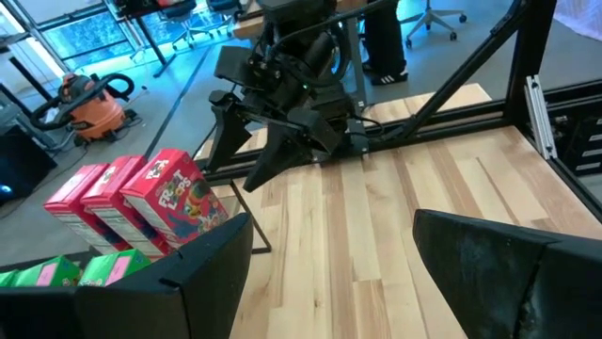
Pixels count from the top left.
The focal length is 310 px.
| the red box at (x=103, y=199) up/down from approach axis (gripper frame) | Down: 0.081 m. |
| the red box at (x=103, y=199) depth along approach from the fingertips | 0.195 m. |
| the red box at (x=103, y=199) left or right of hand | Left. |
